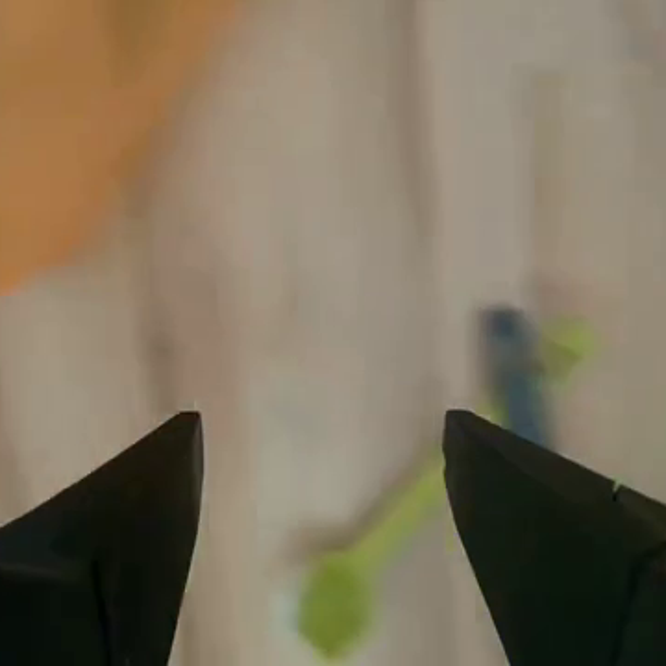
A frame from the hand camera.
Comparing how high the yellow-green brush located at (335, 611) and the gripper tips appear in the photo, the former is lower.
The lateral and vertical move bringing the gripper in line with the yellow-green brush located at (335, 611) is 2.0cm right and 17.0cm down.
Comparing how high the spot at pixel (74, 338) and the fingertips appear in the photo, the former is higher.
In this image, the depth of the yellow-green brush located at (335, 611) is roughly 29.3cm.
